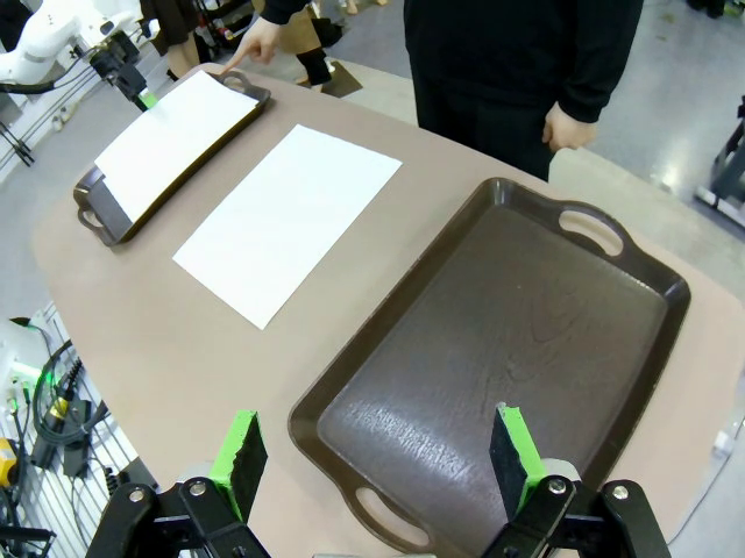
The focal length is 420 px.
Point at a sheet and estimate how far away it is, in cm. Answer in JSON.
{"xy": [283, 217], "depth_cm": 60.5}
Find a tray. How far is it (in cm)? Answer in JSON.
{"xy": [516, 310], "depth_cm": 42.6}
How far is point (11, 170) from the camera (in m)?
3.013
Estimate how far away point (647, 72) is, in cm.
159.6
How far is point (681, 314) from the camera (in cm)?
35.3
